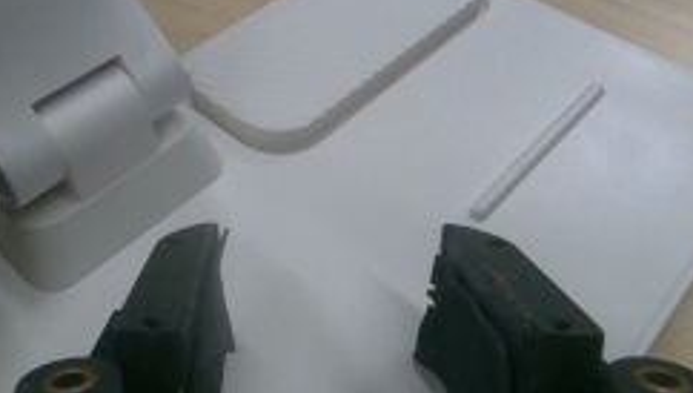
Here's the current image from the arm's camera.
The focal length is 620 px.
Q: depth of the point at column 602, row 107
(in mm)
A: 155 millimeters
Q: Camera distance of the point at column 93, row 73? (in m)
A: 0.104 meters
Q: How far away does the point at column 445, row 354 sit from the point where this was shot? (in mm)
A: 92 millimeters
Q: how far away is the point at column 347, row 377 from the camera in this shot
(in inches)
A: 4.1 inches
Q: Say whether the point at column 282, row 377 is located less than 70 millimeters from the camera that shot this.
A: no
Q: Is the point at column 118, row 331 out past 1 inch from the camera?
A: yes
